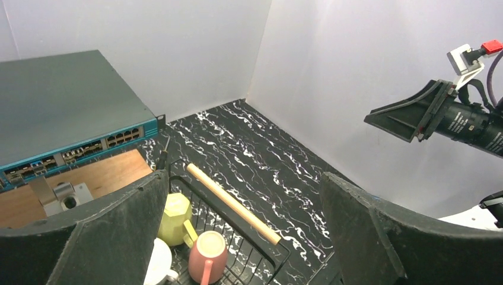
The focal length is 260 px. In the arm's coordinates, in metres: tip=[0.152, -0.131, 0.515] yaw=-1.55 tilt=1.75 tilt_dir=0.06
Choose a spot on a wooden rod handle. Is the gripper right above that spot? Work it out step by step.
Wooden rod handle: at (247, 215)
Going straight down, the gripper lands: below the picture
Error right in the picture: about 0.076 m
Error up in the picture: about 0.193 m
Picture right, in the arm's axes = (cos(yaw), sin(yaw)) = (cos(-1.55), sin(-1.55)) = (0.021, -1.000)
Picture up, in the arm's axes = (-sin(yaw), cos(yaw)) = (1.000, 0.021)
Move = error right * picture right + error up * picture up = 0.076 * (0.021, -1.000) + 0.193 * (1.000, 0.021) = (0.195, -0.072) m
Target = tip + move = (0.152, -0.131) + (0.195, -0.072) = (0.347, -0.203) m
Distance to move = sqrt(0.195^2 + (-0.072)^2) = 0.208 m
Lined up (within 0.02 m)? 0.208 >= 0.02, so no
